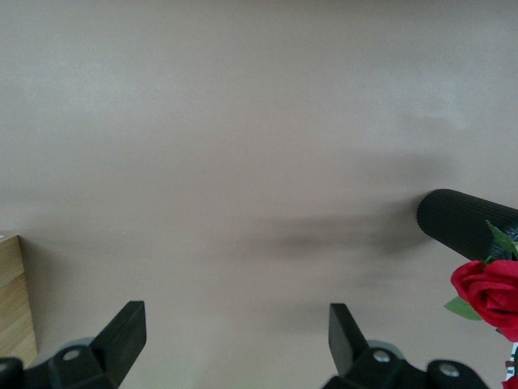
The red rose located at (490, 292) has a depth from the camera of 29.1cm.
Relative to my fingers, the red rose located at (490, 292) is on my right.
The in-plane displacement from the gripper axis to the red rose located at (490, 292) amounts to 22.8cm to the right and 4.5cm down.
